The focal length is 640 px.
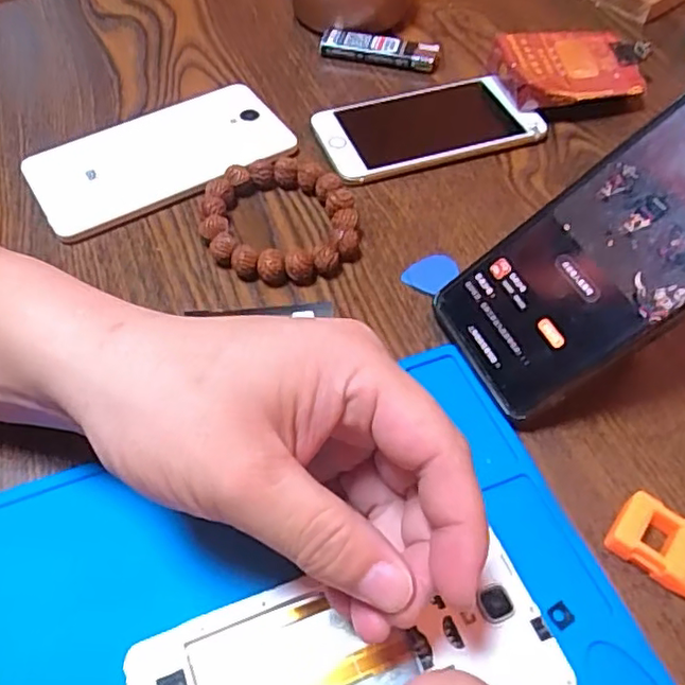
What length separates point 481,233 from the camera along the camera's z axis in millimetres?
358

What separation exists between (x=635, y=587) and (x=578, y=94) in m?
0.293

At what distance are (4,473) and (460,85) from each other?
1.164 feet

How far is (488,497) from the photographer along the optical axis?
0.269 meters

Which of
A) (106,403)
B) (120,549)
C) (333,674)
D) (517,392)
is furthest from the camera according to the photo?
(517,392)

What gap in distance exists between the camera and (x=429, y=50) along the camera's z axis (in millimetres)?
440

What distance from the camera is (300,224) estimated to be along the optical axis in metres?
0.360

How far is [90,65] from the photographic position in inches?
17.42

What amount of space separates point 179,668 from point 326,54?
0.397 meters

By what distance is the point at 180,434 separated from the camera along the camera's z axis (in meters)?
0.180

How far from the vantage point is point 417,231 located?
35.4cm

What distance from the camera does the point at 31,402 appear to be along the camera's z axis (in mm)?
221

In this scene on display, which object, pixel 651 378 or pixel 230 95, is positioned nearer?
pixel 651 378

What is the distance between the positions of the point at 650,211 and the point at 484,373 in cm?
9.4

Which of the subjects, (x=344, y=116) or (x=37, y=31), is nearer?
(x=344, y=116)

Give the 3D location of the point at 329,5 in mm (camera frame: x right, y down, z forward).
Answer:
(-11, -248, 472)

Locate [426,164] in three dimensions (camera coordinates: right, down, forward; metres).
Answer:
(0.049, -0.105, 0.383)

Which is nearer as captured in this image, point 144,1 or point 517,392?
point 517,392

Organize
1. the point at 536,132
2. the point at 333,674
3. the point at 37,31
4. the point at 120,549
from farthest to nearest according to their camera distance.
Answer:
the point at 37,31 → the point at 536,132 → the point at 120,549 → the point at 333,674

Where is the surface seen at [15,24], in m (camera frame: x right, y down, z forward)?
(-0.250, -0.243, 0.473)

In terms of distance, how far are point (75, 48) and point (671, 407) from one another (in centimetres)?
44.9

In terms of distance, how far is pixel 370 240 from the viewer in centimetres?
35.3

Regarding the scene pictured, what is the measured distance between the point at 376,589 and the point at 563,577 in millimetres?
98
